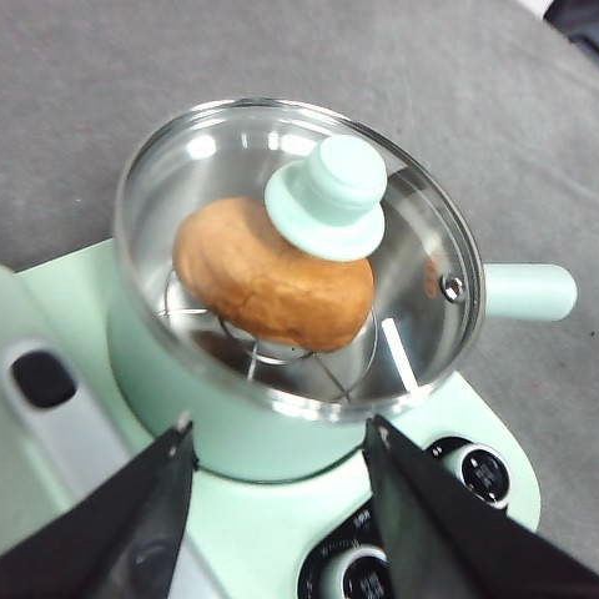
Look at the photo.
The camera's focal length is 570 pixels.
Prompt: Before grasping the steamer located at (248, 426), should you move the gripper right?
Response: No.

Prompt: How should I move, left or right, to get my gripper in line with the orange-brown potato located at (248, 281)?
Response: Left, I think.

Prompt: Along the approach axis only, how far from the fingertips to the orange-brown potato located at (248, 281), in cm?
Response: I'd say 11.5 cm.

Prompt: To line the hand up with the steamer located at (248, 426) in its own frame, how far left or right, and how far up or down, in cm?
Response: Move the gripper 1.3 cm left and 4.4 cm down.

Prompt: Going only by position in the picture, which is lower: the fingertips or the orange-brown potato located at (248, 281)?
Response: In the picture, the fingertips appear lower than the orange-brown potato located at (248, 281).

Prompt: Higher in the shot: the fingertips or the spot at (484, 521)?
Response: The fingertips are higher in the shot.

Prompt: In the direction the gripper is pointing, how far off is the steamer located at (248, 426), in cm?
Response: 7.2 cm in the pointing direction.

